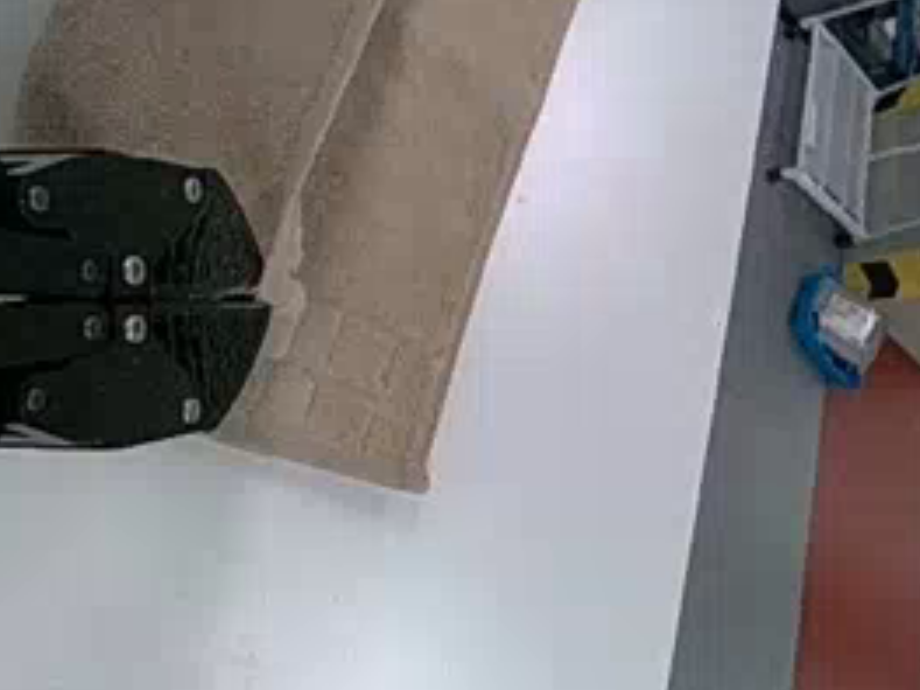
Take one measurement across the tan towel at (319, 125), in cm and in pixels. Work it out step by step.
Actual size: about 20.3 cm
Edges: (45, 37), (508, 187)
Size in the image = sqrt((508 - 45)^2 + (187 - 37)^2) = 487 px
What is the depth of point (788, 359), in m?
2.068
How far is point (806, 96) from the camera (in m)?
2.165
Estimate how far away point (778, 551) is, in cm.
193.3
